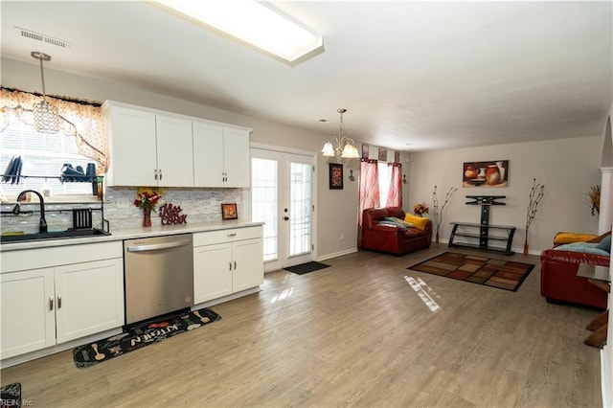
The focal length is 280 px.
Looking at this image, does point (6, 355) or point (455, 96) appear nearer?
point (6, 355)

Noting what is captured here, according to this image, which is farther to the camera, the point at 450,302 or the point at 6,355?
the point at 450,302

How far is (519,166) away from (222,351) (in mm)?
7068

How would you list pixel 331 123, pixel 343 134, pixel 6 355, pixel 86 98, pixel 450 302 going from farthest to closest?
pixel 343 134
pixel 331 123
pixel 450 302
pixel 86 98
pixel 6 355

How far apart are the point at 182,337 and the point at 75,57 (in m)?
2.68

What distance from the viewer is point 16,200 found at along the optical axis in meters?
2.41

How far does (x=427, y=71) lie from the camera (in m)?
2.58

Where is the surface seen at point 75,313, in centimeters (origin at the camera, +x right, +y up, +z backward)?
(-195, -93, -234)

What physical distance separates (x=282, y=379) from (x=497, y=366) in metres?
1.70

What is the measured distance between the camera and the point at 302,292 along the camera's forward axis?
3732mm

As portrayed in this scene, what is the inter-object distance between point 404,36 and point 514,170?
5.92m

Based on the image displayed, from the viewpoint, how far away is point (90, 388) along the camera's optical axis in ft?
6.33

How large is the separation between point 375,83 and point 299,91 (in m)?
0.83

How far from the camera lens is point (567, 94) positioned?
124 inches

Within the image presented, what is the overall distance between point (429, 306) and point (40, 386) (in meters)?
3.60

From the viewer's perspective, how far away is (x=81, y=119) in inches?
110

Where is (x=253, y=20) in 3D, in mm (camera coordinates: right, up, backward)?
(-349, 1206, -1822)

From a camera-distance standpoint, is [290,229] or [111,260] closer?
[111,260]

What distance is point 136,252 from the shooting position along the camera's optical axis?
265 centimetres

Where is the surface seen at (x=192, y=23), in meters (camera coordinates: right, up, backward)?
(-0.75, 1.18, -1.81)

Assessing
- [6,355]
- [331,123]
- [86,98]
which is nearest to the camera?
[6,355]

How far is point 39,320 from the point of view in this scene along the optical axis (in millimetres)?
2186

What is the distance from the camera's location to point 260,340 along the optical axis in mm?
2559
